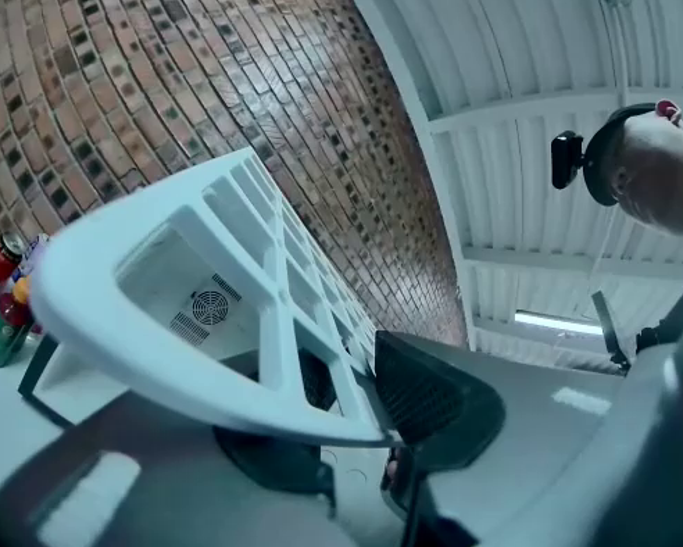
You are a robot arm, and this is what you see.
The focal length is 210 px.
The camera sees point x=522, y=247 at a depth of 169 cm.
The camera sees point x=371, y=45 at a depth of 71 cm.
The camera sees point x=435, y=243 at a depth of 149 cm.
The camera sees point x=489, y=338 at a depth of 334 cm.
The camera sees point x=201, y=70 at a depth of 37 cm.
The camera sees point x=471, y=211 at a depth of 177 cm.
